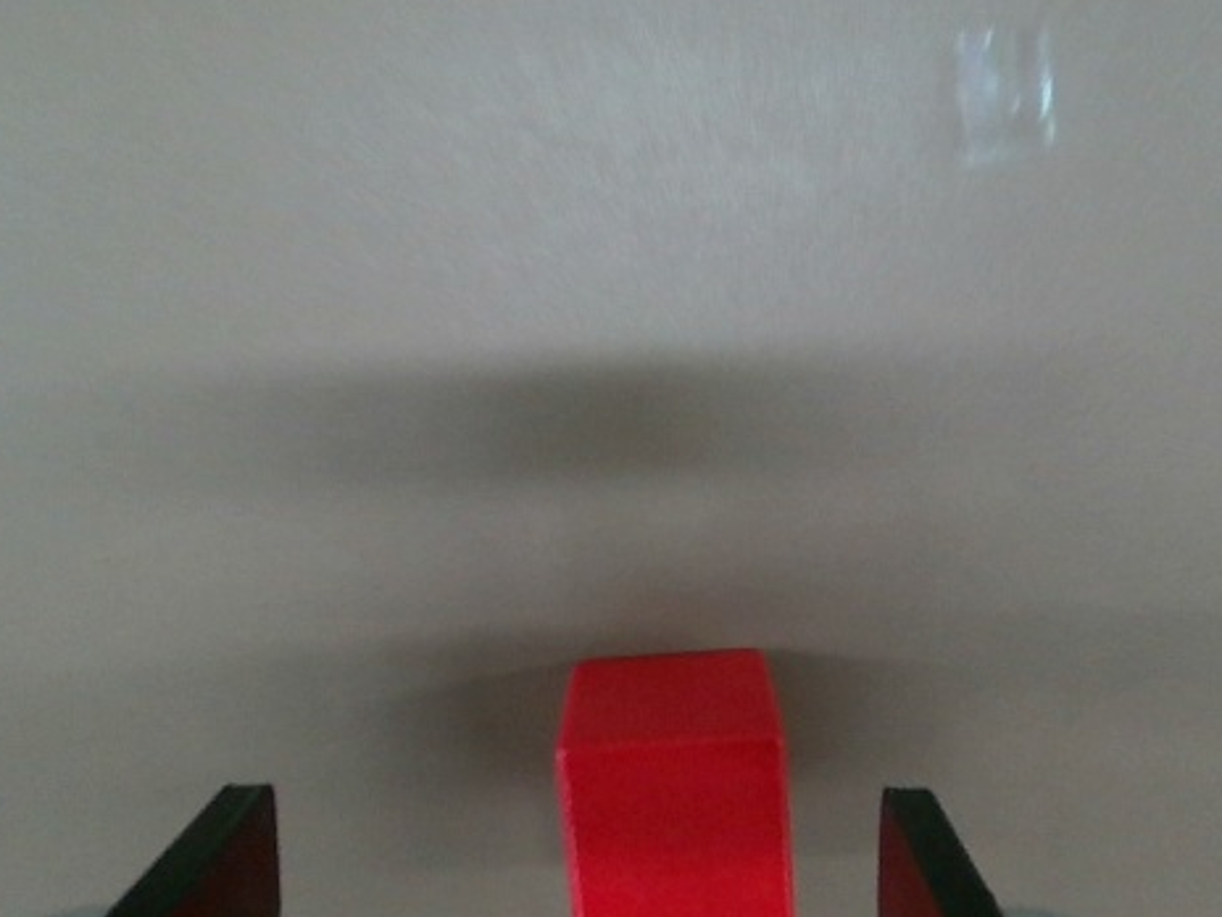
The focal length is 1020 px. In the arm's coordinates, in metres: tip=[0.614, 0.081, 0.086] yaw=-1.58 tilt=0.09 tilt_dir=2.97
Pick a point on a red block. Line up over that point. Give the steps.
Red block: pixel (670, 754)
Where the gripper would land: (610, 604)
Gap right in the picture ≈ 0.015 m
Gap up in the picture ≈ -0.017 m
Picture right, in the arm's axes = (cos(yaw), sin(yaw)) = (cos(-1.58), sin(-1.58)) = (-0.009, -1.000)
Picture up, in the arm's axes = (-sin(yaw), cos(yaw)) = (1.000, -0.009)
Move = gap right × picture right + gap up × picture up = 0.015 × (-0.009, -1.000) + (-0.017) × (1.000, -0.009) = (-0.017, -0.015) m
Goal = tip + move = (0.614, 0.081) + (-0.017, -0.015) = (0.597, 0.066) m
Length of the move = √((-0.017)² + (-0.015)²) = 0.023 m
Lined up before moving (within 0.02 m)? 0.023 ≥ 0.02, so no
